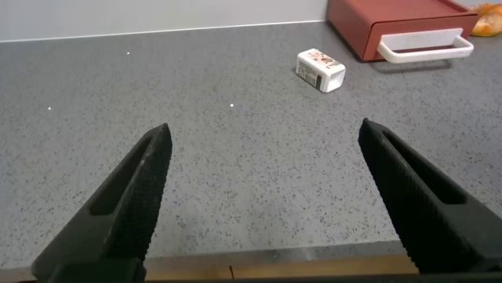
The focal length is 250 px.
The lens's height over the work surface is 257 millimetres.
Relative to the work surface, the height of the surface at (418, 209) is 184 millimetres.
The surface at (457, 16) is 79 millimetres above the work surface.
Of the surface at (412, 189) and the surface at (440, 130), the surface at (440, 130) is lower.
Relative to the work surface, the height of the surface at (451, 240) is 191 millimetres.
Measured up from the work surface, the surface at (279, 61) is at 0 millimetres.
